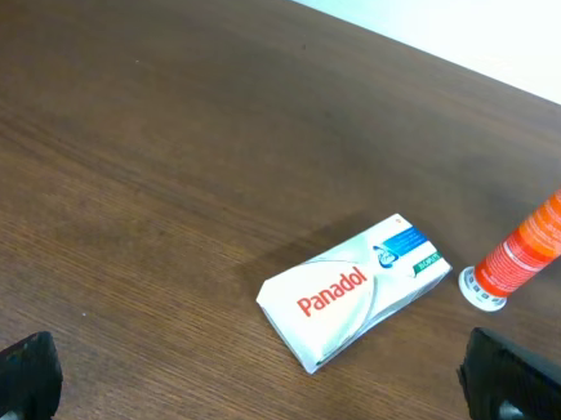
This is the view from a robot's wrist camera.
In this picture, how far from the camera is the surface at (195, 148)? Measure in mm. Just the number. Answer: 326
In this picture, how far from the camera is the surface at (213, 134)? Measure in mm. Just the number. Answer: 343
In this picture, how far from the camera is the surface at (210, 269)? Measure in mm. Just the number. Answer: 258
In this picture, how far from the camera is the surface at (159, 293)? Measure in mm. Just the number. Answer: 239
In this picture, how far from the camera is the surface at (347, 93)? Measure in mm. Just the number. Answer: 443
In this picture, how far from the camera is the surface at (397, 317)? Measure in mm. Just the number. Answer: 272
